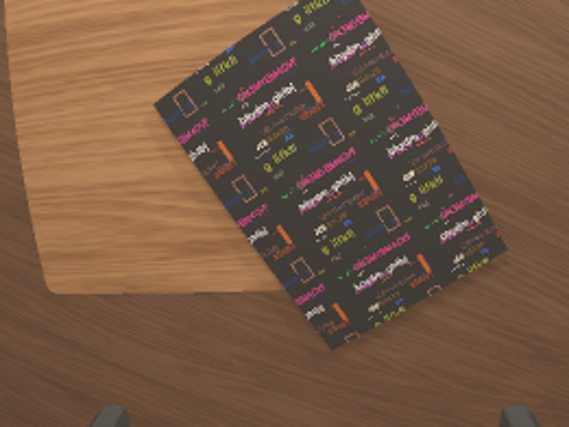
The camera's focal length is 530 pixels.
Does the spot at column 541, row 31 or the spot at column 376, row 408 sit farther from the camera?

The spot at column 376, row 408

please estimate depth for the book located at column 332, row 164

37.6 cm

How far apart, point to point, are the spot at column 376, row 408 and the book located at column 332, row 164?

22.8 cm

What's the straight distance from the spot at column 395, row 155 over to the spot at column 541, row 31?

14.6 cm

How far off is the spot at column 330, row 27 from whoever took this picture?

34.9 cm

